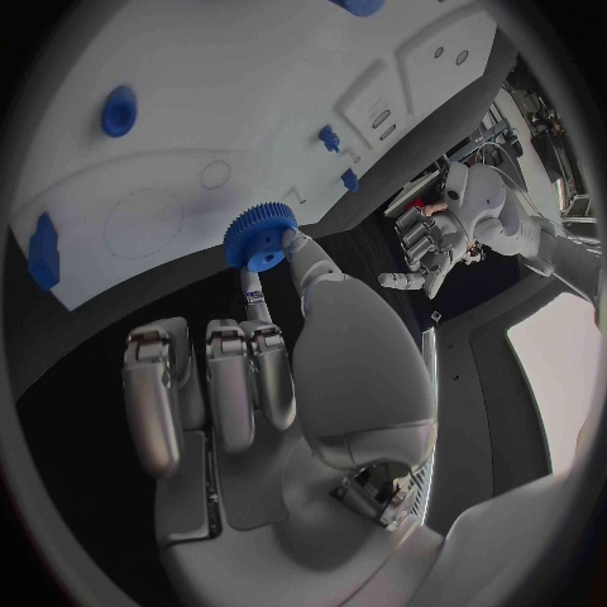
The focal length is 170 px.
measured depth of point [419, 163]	34.3 centimeters
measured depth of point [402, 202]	133.6 centimeters
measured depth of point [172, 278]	18.1 centimeters
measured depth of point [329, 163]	17.6 centimeters
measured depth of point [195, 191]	10.2 centimeters
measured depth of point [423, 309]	255.7 centimeters
